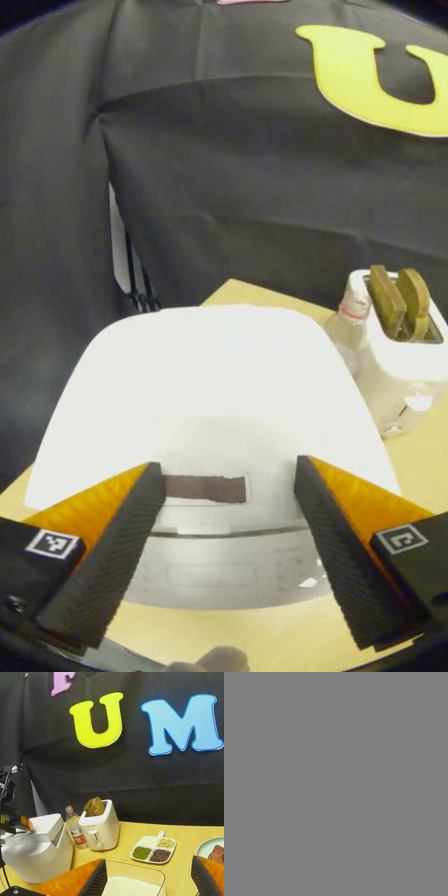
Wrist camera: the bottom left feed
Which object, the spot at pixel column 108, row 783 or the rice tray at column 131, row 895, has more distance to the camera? The spot at pixel column 108, row 783 is further away.
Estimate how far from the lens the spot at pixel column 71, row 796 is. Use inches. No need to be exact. I'd estimate 43 in.
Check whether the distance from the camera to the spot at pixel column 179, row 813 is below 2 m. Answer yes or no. Yes
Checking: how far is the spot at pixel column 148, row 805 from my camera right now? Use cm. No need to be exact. Roughly 88 cm.
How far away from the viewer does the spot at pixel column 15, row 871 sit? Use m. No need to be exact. Roughly 0.47 m from the viewpoint.
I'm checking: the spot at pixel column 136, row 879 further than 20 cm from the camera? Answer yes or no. Yes
